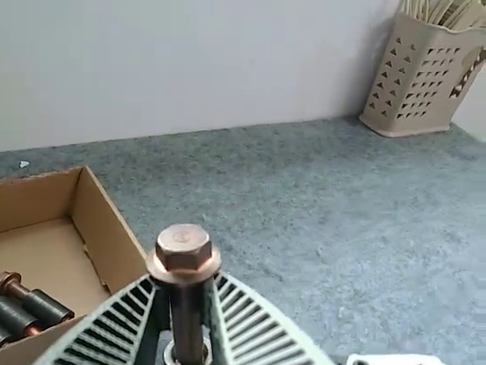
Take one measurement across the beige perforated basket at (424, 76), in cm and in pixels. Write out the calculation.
Real span ~ 14.9 cm
Edge pixels: (405, 134), (444, 28)
Span in the image = sqrt((444 - 405)**2 + (134 - 28)**2) = 113 px
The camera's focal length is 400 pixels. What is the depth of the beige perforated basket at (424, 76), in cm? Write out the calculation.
Distance from the camera = focal length * real span / span in the image = 400 * 14.9 / 113 = 52.7 cm
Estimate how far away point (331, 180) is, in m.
0.49
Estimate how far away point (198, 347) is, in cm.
12.8
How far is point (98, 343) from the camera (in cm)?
9.4
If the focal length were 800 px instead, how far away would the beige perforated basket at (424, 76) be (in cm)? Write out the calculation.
Distance from the camera = focal length * real span / span in the image = 800 * 14.9 / 113 = 105.5 cm
